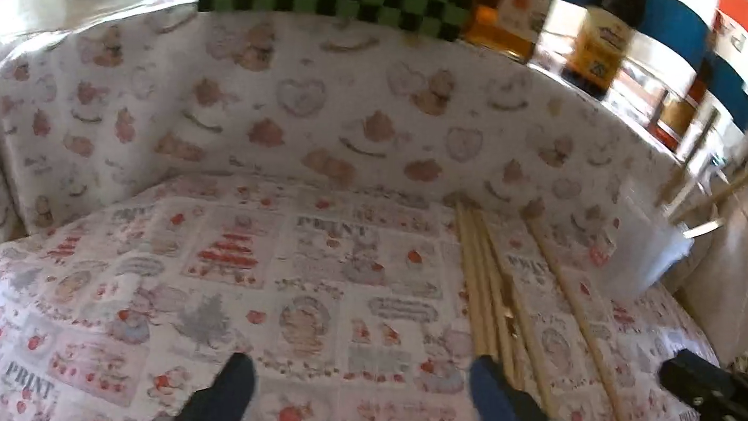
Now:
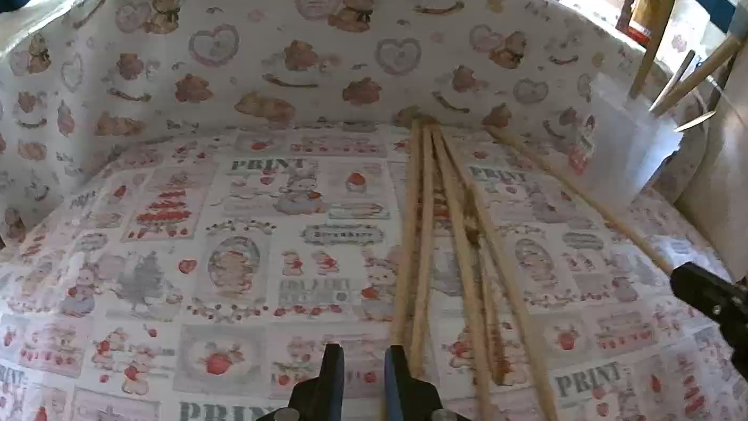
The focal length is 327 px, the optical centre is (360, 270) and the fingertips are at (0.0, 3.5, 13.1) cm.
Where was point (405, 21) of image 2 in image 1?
[476, 112]
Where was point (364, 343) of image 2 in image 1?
[421, 410]
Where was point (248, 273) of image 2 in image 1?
[319, 335]
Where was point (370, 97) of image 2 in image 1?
[429, 176]
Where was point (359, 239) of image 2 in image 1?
[418, 316]
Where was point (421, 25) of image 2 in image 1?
[488, 118]
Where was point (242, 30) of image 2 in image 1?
[331, 89]
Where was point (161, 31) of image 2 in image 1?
[250, 67]
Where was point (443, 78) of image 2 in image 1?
[496, 169]
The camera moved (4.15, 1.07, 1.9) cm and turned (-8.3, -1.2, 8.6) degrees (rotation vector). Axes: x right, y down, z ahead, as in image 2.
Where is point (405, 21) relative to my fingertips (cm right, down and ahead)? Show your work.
In image 1: (476, 112)
Lens distortion: too large to triangulate
Estimated depth ~ 18.2 cm
Right of the camera ~ 3.3 cm
Down from the camera ~ -17.7 cm
From the fingertips = (right, down, depth) - fingertips = (3.3, -17.7, 18.2) - (0.0, 3.5, 13.1) = (3.3, -21.2, 5.1) cm
Would closing now pinch that exact spot? no
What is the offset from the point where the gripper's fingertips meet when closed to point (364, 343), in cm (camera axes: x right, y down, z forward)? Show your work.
In image 1: (421, 410)
Lens distortion: too large to triangulate
Estimated depth ~ 14.2 cm
Right of the camera = (x - centre x) * depth / focal length = (364 - 360) * 14.2 / 327 = 0.2 cm
Down from the camera = (y - centre y) * depth / focal length = (343 - 270) * 14.2 / 327 = 3.2 cm
From the fingertips = (right, down, depth) - fingertips = (0.2, 3.2, 14.2) - (0.0, 3.5, 13.1) = (0.2, -0.3, 1.1) cm
Would closing now pinch that exact spot? maybe
